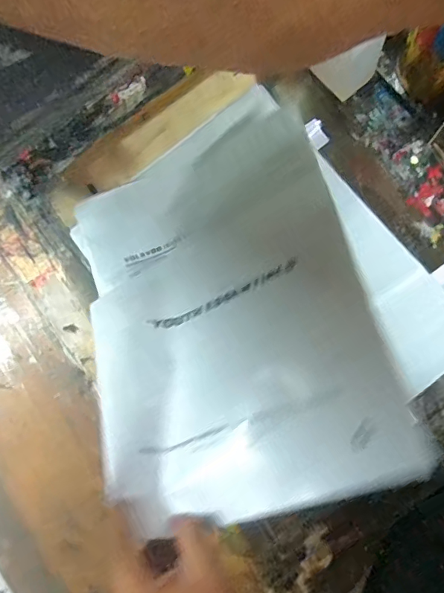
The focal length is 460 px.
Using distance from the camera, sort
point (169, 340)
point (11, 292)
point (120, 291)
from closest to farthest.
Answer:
point (169, 340), point (120, 291), point (11, 292)

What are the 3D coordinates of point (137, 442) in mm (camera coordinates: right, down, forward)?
(-86, 150, 480)

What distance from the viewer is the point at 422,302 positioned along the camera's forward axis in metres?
0.59

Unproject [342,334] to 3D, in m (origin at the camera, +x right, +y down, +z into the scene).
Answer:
(0.117, 0.037, 0.443)

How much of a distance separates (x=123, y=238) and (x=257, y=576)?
470 millimetres

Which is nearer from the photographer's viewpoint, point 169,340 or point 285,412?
point 285,412

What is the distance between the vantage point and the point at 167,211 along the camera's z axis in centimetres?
64.0

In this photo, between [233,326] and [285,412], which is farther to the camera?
[233,326]

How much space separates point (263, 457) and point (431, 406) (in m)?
0.26

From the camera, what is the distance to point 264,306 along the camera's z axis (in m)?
0.51

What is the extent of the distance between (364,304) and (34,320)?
45.8 centimetres

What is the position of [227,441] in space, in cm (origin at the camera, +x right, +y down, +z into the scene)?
(0.6, 14.4, 46.4)

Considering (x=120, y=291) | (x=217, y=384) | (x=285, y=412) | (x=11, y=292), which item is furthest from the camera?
(x=11, y=292)

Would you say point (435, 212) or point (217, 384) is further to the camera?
point (435, 212)

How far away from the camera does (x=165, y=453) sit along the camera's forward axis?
471 millimetres

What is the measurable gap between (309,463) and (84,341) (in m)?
0.36

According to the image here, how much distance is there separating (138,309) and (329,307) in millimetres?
249

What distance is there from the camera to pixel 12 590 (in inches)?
24.39

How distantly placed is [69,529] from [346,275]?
0.48m

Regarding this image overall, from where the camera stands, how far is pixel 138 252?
0.65 m

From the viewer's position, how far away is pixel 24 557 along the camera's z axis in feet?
2.03

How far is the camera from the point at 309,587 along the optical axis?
564 mm

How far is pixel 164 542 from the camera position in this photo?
0.41m
